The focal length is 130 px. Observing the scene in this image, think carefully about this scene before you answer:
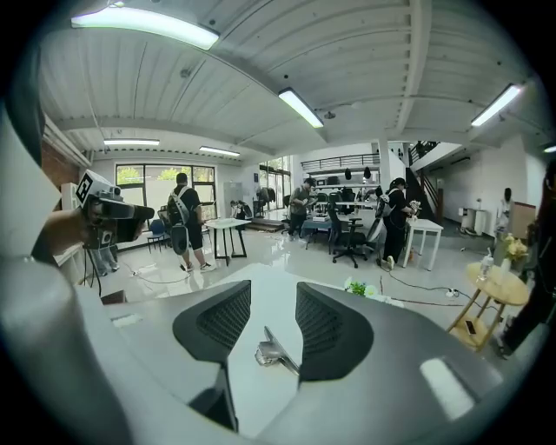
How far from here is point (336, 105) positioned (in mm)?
1781

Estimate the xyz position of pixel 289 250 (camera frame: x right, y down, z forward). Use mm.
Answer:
(309, 703, 2809)

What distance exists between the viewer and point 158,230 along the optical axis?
2.860m

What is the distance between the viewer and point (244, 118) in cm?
226.7

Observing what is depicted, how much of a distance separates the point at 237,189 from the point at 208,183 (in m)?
1.213

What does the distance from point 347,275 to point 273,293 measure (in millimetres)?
1724

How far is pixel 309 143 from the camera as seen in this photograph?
3517mm

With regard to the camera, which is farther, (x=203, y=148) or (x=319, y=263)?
(x=203, y=148)

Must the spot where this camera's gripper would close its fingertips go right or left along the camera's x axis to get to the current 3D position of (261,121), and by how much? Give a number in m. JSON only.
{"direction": "left", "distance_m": 0.300}

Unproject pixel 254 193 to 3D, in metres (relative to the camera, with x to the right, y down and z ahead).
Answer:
(-0.958, -1.173, 6.031)

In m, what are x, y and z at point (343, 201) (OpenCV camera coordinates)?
(1.705, -0.434, 3.067)

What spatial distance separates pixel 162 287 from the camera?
153.2cm

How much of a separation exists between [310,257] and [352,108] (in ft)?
9.729

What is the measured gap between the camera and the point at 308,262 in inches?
87.91

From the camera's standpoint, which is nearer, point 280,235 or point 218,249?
point 218,249

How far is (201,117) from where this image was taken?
6.465 ft

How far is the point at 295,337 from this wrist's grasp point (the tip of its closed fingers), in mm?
386

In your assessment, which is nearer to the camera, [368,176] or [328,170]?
[368,176]

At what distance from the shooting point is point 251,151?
4277 millimetres

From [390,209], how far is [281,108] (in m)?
2.567

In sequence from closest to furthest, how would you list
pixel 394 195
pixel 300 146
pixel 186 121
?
1. pixel 394 195
2. pixel 186 121
3. pixel 300 146

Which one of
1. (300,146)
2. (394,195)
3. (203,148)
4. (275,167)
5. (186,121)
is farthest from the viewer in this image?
(275,167)

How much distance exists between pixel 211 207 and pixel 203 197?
495 millimetres

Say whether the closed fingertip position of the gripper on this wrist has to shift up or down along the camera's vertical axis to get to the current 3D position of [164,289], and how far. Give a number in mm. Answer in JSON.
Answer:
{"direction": "down", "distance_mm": 1022}

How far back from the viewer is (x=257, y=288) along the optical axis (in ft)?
1.866

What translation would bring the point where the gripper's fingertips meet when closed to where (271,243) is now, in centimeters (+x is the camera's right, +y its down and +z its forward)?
(-9.5, 58.5, 317.1)

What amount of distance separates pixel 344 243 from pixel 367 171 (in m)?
1.656
